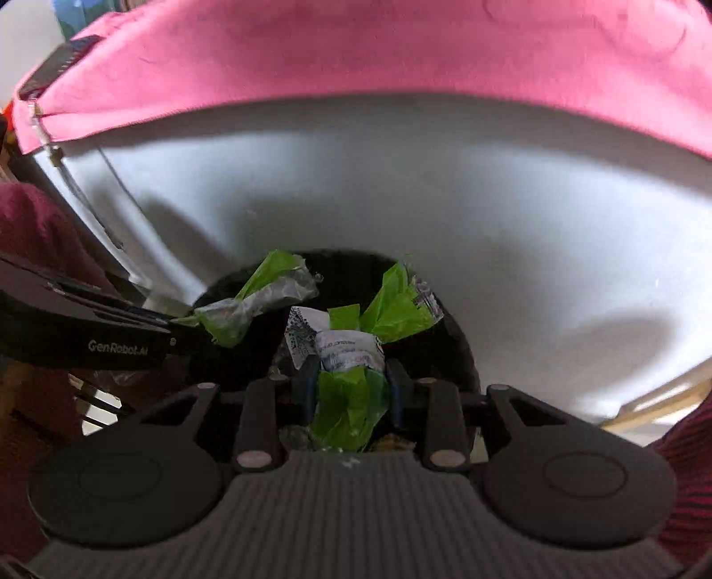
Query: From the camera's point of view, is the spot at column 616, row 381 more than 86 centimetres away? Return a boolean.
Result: false
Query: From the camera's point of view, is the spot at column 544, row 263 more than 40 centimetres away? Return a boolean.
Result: false
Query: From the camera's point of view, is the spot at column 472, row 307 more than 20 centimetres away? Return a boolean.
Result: true
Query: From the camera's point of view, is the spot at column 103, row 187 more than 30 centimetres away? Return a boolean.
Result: true
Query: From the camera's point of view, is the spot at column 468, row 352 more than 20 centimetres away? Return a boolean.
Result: true
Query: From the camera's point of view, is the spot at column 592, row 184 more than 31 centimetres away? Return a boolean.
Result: false
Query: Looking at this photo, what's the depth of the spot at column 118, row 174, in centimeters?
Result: 39 centimetres
